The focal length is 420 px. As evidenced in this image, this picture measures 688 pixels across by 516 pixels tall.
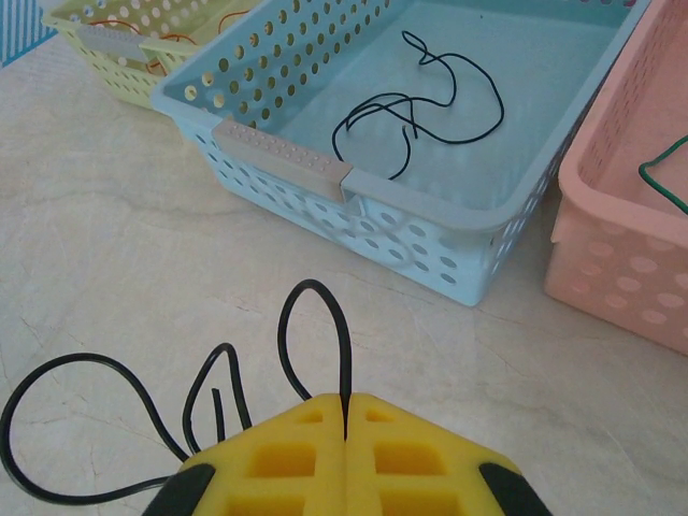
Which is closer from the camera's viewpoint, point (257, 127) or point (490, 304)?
point (490, 304)

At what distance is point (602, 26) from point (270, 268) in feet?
1.002

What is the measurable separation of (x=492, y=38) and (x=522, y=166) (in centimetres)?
14.7

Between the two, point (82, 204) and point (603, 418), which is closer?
point (603, 418)

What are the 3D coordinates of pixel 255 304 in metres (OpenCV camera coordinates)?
(-0.048, 0.026, 0.244)

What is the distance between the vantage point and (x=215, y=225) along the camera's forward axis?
0.286 metres

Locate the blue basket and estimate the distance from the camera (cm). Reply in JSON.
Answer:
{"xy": [473, 230], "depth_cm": 14.4}

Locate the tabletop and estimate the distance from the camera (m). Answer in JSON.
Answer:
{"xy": [129, 258], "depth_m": 0.285}

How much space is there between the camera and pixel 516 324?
207mm

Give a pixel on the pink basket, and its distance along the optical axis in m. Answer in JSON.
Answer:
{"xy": [624, 269], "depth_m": 0.160}

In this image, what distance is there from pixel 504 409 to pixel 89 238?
292 millimetres

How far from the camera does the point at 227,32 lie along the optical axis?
258mm

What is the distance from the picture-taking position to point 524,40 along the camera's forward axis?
32.9cm

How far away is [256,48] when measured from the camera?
276 millimetres

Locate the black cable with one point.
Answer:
(312, 282)

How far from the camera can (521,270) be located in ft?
0.730

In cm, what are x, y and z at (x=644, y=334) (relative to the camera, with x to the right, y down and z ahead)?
(13.6, 3.4, 18.6)

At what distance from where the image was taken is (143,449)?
8.18 inches

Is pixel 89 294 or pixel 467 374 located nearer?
pixel 467 374

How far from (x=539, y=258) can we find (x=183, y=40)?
0.418 meters

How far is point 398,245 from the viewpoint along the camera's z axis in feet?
0.670
